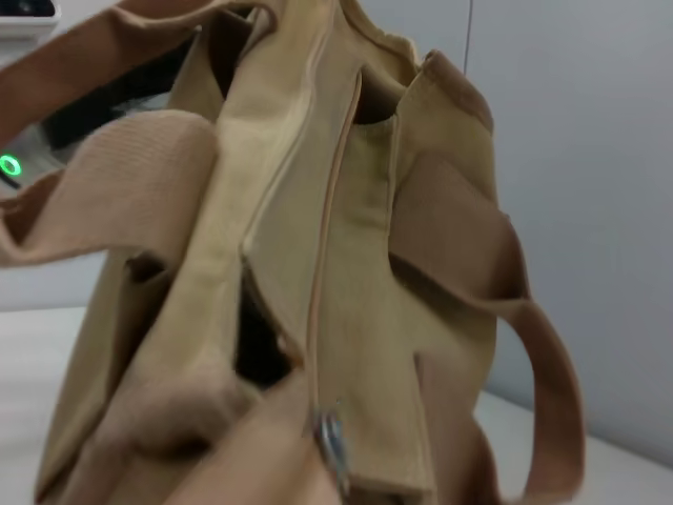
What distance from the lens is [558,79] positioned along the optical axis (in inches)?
24.99

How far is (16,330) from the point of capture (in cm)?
76.5

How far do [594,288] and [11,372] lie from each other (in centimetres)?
58.2

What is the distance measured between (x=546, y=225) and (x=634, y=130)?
0.124 metres

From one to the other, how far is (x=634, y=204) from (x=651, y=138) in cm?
6.1

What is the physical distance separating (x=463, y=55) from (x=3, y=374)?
590mm

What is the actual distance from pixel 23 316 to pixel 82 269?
0.340 ft

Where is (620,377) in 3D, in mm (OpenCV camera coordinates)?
(265, 118, 614)

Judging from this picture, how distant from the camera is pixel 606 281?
2.024 ft

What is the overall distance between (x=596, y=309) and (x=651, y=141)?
0.166m

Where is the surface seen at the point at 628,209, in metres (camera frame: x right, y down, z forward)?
(0.263, -0.041, 0.595)

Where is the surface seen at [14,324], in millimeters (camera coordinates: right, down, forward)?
(-403, 86, 787)

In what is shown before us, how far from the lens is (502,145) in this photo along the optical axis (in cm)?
68.9

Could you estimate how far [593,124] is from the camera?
2.006 feet

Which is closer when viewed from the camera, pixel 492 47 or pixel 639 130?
pixel 639 130

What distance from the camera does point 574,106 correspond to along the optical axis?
625mm

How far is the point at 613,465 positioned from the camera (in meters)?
0.587

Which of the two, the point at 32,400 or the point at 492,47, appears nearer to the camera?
the point at 32,400

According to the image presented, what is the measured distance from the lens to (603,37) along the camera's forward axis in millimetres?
598

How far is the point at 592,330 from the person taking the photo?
631mm
